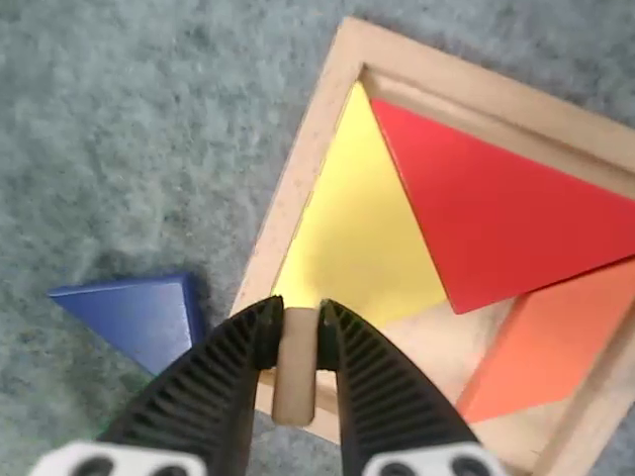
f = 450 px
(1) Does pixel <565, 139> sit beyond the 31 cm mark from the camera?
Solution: No
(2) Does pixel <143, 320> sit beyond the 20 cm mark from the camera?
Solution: No
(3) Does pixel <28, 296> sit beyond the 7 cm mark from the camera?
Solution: Yes
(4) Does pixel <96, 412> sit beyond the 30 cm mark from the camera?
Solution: No
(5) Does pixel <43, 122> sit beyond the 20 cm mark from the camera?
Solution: No
